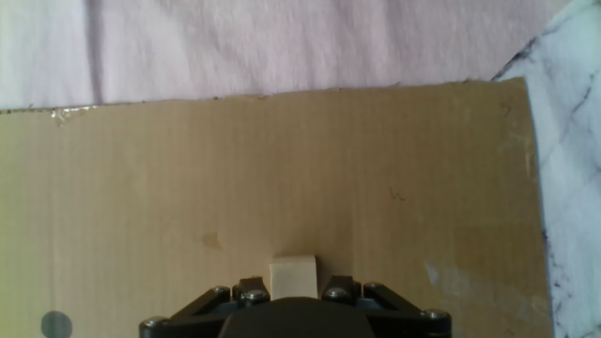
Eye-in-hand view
Are the camera and the block less than 25 inches apart? Write 1 for yes and 0 for no. If it isn't there, say n/a. -> 1
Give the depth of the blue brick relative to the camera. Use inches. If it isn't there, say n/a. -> n/a
